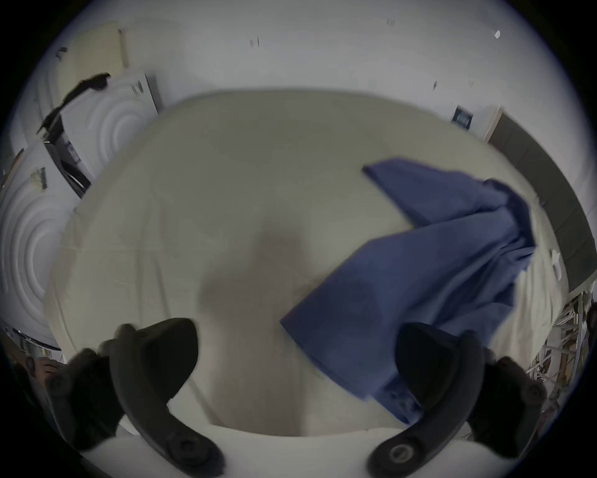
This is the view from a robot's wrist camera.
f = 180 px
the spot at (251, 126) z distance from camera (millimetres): 324
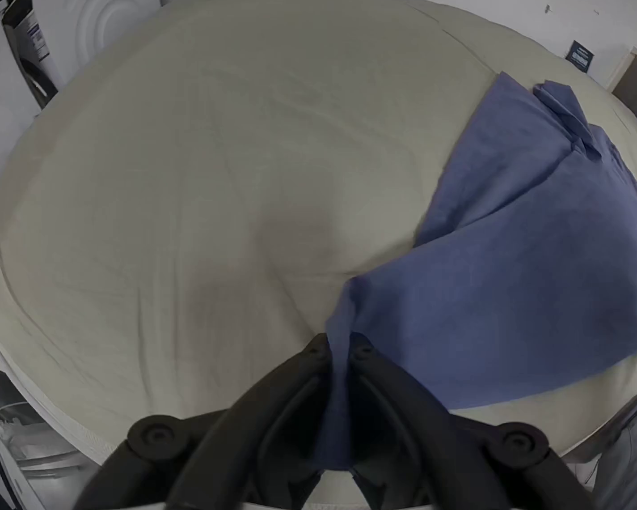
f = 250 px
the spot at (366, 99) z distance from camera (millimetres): 203
